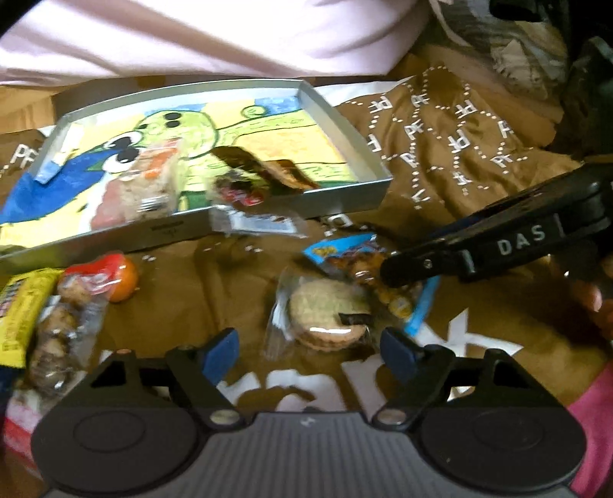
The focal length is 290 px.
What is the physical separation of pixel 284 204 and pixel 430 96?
35.6cm

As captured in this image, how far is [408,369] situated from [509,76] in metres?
0.530

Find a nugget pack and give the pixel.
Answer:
(61, 318)

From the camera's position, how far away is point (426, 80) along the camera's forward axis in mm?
357

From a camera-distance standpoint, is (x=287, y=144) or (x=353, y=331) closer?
(x=353, y=331)

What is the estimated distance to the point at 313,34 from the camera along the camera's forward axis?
1.169ft

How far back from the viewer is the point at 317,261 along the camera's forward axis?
0.611ft

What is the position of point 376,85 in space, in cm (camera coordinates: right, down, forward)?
(12.0, -32.3, 42.3)

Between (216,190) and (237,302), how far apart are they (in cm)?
7.6

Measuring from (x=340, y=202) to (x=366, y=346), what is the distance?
12.0cm

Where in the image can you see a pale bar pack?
[149,184]

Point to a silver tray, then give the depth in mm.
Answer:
(345, 195), 218 mm

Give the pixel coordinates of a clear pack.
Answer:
(245, 207)

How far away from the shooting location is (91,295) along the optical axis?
0.445ft

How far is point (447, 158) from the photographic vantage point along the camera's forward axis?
12.18 inches

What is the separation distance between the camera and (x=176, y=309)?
0.161 metres

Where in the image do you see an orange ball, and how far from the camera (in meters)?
(123, 282), 0.156 meters

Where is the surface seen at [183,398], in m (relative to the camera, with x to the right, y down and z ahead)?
(-0.035, 0.037, 0.068)

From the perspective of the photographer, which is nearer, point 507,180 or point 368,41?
point 507,180

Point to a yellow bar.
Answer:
[19, 307]

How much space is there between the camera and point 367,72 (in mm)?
426

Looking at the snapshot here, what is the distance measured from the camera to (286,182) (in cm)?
16.1
